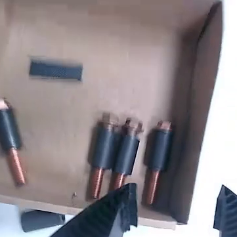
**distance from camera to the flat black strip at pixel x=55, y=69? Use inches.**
10.7

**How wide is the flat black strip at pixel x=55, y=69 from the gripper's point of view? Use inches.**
0.6

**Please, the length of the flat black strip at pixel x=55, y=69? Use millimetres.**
47

